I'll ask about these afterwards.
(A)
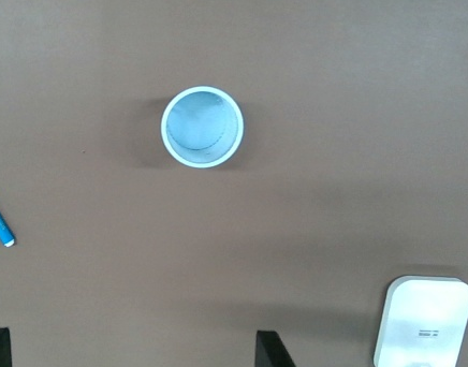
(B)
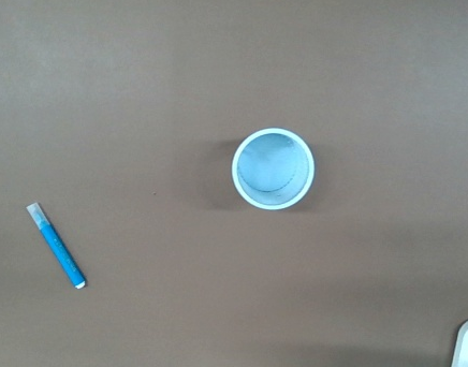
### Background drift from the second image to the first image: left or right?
Left

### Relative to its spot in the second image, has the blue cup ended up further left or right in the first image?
Left

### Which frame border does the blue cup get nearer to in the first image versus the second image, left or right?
Left

